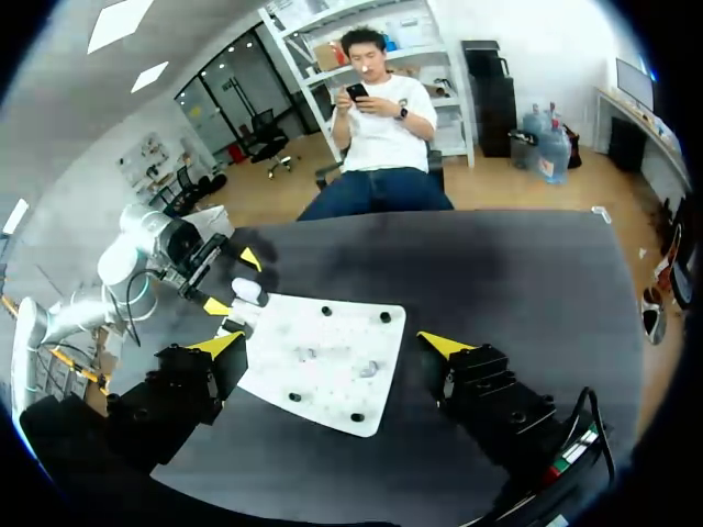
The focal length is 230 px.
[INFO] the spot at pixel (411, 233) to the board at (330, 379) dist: 0.24 meters
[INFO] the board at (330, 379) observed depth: 0.24 meters
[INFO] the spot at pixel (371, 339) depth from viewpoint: 0.26 meters
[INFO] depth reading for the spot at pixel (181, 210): 2.84 meters
